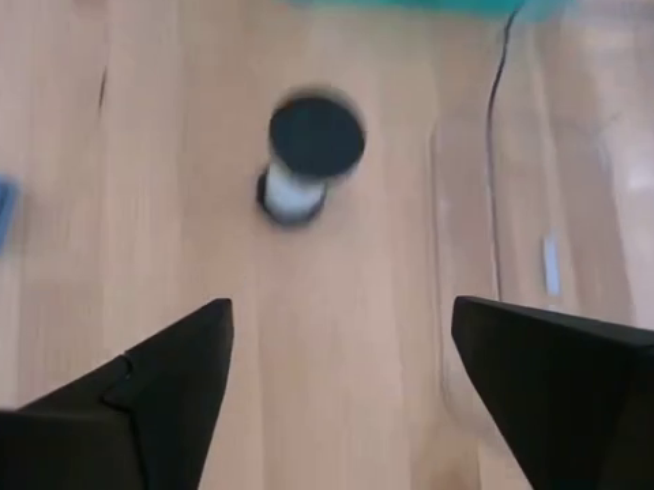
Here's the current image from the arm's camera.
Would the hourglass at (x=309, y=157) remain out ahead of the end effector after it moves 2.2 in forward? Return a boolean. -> True
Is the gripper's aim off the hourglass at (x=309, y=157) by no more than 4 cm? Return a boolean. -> True
